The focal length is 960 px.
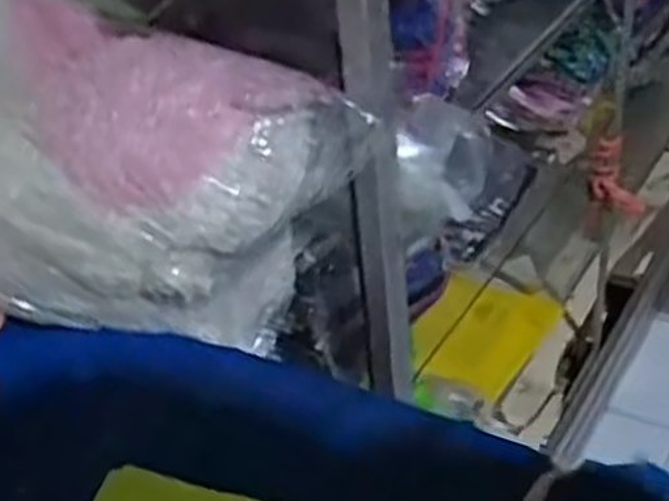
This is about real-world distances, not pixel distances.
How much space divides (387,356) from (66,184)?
1.139 feet

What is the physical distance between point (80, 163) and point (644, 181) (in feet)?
5.742

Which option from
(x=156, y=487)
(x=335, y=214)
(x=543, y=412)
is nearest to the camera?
(x=156, y=487)

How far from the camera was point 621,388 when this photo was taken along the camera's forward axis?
5.572ft

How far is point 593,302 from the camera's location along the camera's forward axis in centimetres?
175.1

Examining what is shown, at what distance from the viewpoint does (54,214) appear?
0.711m

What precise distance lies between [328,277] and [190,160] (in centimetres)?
28.9

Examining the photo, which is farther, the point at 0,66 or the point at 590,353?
the point at 590,353

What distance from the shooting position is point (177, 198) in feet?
2.233

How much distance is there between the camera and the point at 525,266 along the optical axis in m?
1.459

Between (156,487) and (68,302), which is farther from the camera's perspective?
(68,302)

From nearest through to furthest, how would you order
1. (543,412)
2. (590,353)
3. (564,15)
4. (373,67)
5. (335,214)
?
(373,67)
(335,214)
(564,15)
(543,412)
(590,353)

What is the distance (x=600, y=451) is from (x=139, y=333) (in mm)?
1216

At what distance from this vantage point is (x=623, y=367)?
1754 mm

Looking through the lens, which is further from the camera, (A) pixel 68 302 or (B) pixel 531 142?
(B) pixel 531 142

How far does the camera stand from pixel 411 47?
909 mm

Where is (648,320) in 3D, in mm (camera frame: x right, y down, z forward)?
(632, 140, 1895)

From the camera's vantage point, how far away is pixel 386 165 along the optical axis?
2.501 feet

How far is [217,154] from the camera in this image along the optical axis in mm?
672

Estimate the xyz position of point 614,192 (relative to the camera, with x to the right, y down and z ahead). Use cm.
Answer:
(44.0, -9.2, 149.7)

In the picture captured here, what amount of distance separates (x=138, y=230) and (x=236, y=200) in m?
0.080

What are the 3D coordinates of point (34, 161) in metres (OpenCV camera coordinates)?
(-0.215, -0.063, 0.712)

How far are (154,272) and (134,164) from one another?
0.276 ft
